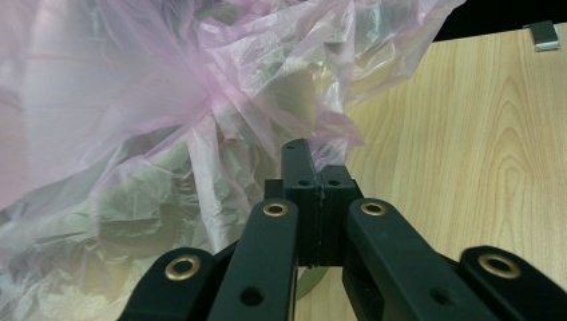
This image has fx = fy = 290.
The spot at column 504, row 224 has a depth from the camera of 23.6 cm.
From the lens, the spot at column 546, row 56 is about 33.1 cm away.
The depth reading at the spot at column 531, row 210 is 23.4 cm.
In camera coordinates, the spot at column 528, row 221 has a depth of 22.9 cm.
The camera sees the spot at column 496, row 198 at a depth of 25.1 cm.
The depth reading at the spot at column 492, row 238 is 23.2 cm.
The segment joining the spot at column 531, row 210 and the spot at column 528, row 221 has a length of 1.1 cm.
